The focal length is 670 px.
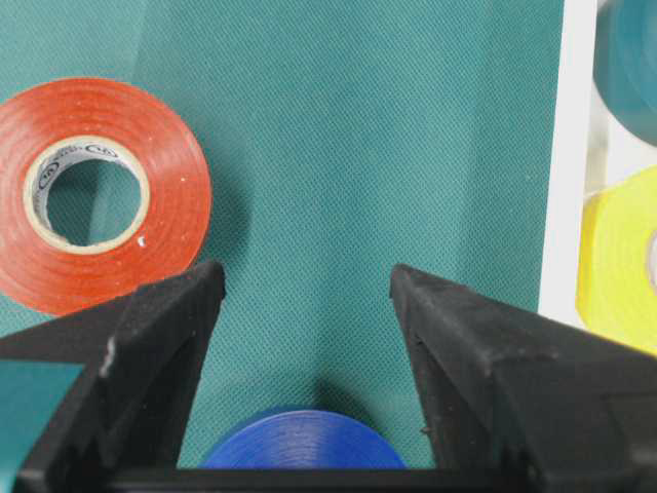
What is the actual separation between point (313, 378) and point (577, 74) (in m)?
0.129

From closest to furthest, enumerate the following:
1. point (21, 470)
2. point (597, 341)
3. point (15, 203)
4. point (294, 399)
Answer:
point (21, 470), point (597, 341), point (15, 203), point (294, 399)

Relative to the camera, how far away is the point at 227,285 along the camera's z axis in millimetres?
222

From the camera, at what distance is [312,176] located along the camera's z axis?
0.232m

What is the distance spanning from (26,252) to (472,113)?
159mm

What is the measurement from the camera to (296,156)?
0.232m

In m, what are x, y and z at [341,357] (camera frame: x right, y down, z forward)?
(0.006, 0.034, 0.226)

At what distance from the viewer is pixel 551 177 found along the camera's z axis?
20.6cm

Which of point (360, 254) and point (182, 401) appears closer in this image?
point (182, 401)

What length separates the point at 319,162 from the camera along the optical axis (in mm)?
233

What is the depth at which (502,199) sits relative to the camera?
0.243 metres

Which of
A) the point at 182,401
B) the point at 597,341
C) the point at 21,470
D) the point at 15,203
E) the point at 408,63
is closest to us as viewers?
the point at 21,470

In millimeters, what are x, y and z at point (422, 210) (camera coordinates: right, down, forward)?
(35, -17, 238)

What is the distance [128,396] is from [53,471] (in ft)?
0.058

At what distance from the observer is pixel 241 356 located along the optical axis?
0.720ft

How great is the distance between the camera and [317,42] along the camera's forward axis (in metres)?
0.239

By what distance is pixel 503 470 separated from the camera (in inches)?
3.56

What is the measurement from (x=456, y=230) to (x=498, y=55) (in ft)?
0.229

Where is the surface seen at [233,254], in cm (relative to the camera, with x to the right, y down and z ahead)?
(-3.1, -0.1, 22.4)

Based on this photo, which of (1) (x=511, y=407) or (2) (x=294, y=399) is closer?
(1) (x=511, y=407)

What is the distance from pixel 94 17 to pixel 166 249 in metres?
0.088

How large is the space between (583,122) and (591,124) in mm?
51

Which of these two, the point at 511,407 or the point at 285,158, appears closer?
the point at 511,407
